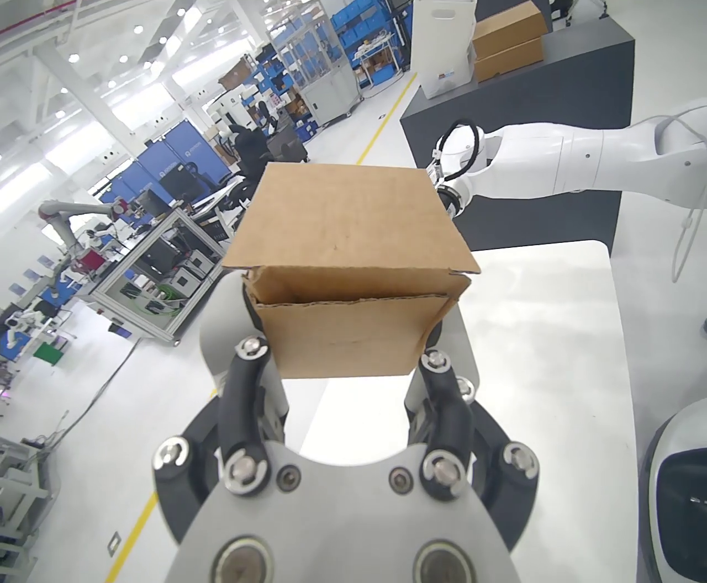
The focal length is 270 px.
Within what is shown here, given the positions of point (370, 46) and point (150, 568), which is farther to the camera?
point (370, 46)

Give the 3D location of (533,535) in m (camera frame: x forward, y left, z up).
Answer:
(0.346, -0.273, -0.347)

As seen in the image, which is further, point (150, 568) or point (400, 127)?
point (400, 127)

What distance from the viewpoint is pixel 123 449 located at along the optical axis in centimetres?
210.7

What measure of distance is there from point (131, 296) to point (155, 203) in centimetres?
132.6

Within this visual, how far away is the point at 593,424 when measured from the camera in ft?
1.267

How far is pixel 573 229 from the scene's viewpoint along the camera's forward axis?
3.740 feet

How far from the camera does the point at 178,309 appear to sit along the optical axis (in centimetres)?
285.8

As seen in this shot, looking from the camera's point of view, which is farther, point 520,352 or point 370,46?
point 370,46

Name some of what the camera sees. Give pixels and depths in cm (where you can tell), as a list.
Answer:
- dark counter [525, 110]: 85.0 cm
- carton [348, 270]

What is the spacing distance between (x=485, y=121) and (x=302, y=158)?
4.272 m

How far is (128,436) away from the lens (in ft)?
7.181

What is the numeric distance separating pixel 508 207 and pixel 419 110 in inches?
22.78

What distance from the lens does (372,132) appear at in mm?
3956

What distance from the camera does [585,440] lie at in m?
0.380

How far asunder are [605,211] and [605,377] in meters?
0.990

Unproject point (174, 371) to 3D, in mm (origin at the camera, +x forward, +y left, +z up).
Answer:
(2475, 1638, -730)

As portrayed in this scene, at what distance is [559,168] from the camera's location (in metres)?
0.350
